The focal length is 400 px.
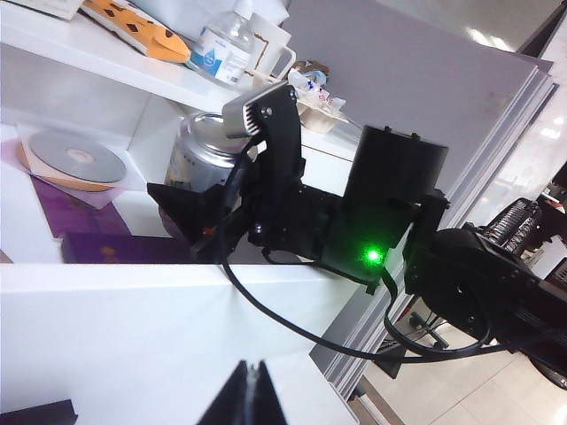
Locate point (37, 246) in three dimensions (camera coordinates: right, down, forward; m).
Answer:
(-0.237, 0.031, 0.378)

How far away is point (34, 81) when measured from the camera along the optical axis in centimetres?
51.3

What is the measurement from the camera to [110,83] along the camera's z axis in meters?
0.57

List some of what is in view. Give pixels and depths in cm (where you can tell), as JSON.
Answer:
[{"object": "CD", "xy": [74, 162], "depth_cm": 52.0}, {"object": "clear bottle", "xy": [226, 44]}]

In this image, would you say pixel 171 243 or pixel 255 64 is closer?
pixel 171 243

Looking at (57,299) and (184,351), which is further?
(184,351)

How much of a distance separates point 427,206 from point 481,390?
2.43m

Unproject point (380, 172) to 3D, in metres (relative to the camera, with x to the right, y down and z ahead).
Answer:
(0.061, -0.028, 0.273)

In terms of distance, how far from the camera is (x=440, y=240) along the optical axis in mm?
284

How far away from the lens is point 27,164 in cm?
46.9

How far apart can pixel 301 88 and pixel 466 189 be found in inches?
17.13

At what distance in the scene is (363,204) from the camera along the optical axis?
283 mm

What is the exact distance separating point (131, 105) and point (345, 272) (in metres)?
0.46

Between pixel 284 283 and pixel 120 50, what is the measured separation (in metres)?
0.40

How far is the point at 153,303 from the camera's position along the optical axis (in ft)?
0.73

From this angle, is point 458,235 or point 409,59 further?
point 409,59

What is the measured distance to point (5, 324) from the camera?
178 millimetres

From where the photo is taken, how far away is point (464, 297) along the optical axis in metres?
0.28
